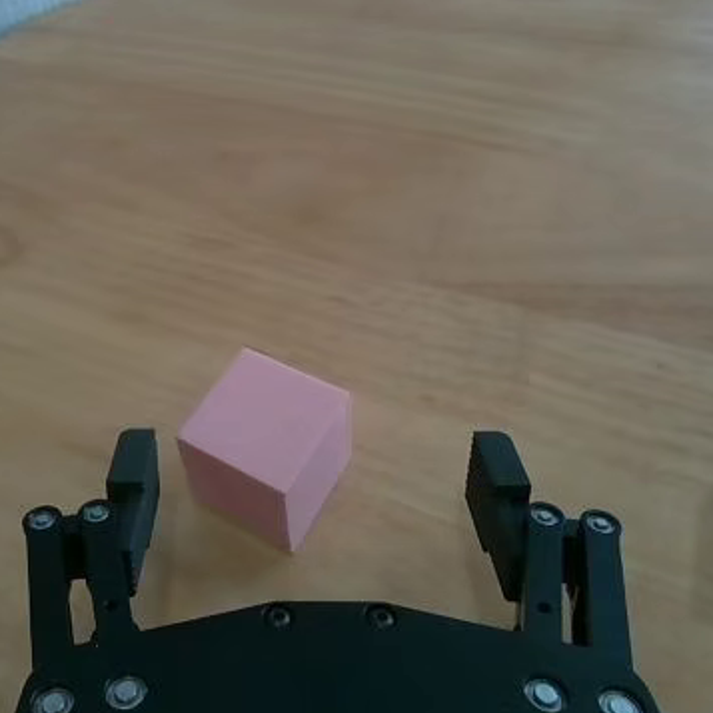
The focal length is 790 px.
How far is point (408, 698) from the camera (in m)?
0.096
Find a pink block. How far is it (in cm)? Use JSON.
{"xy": [262, 442], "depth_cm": 17.7}
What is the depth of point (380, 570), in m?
0.185
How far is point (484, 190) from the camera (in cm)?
27.8
